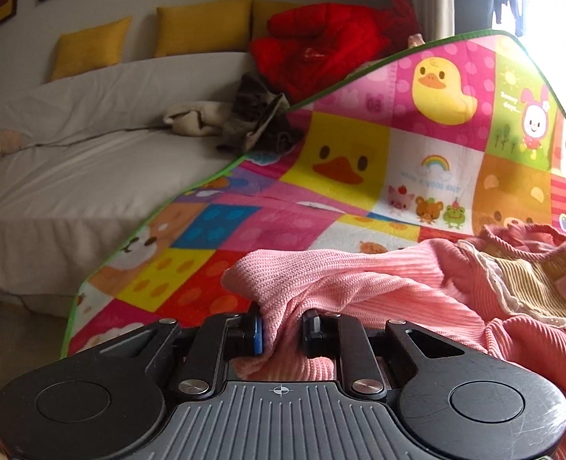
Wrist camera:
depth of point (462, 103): 414 millimetres.
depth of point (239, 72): 926 millimetres.
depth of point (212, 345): 78 millimetres.
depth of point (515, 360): 146 millimetres.
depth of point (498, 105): 396 millimetres.
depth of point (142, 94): 931 millimetres.
